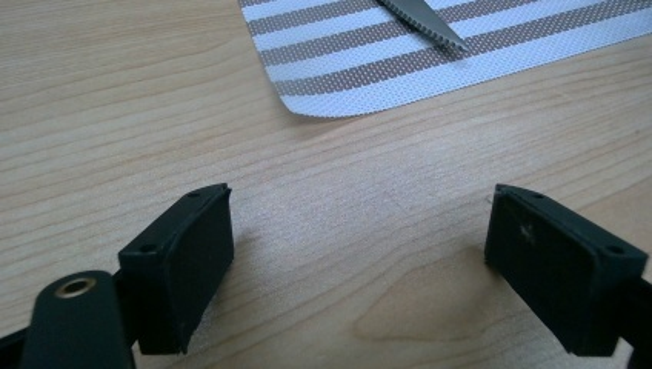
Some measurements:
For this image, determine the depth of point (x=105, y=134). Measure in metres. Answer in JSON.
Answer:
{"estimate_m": 0.125}
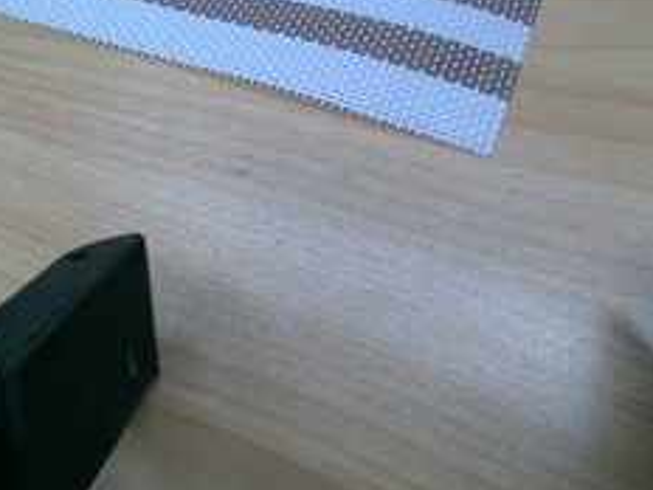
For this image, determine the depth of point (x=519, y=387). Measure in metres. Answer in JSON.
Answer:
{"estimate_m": 0.100}
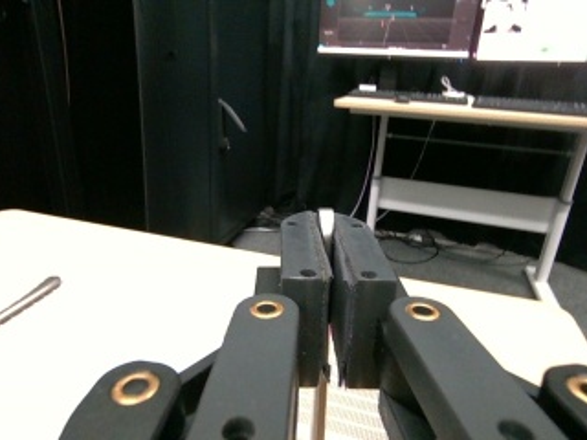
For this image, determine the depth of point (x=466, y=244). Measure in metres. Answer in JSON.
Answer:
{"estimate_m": 2.017}
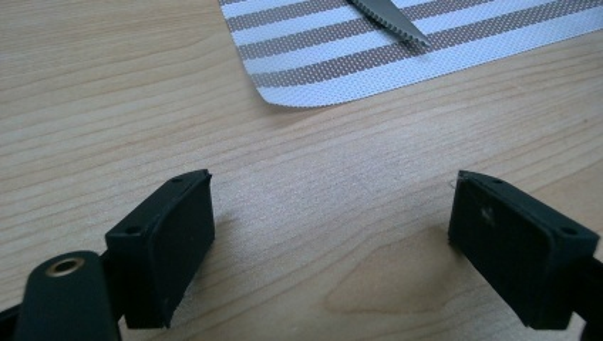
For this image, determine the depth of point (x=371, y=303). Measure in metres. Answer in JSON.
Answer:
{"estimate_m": 0.094}
